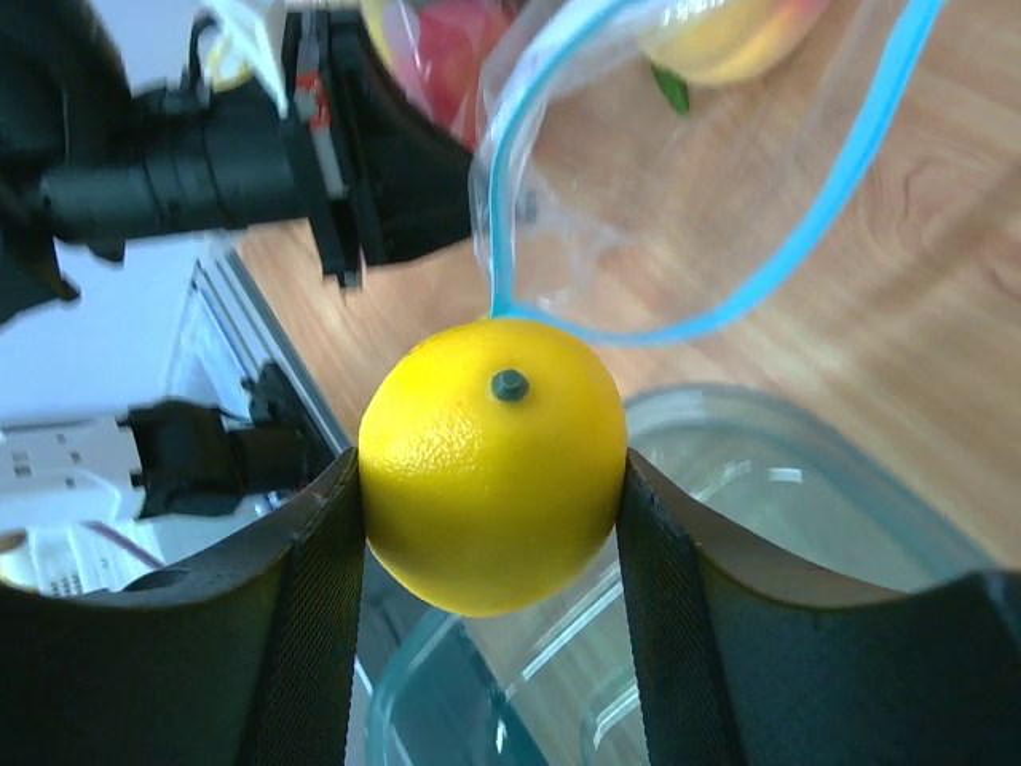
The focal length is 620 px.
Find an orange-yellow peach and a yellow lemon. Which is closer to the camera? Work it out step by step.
Orange-yellow peach: at (726, 35), depth ≈ 24.3 cm
Yellow lemon: at (492, 466), depth ≈ 11.4 cm
Comparison: 11.4 < 24.3
Closer to the camera: yellow lemon
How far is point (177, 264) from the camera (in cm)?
71.3
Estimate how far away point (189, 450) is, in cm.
45.7
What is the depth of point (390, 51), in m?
0.32
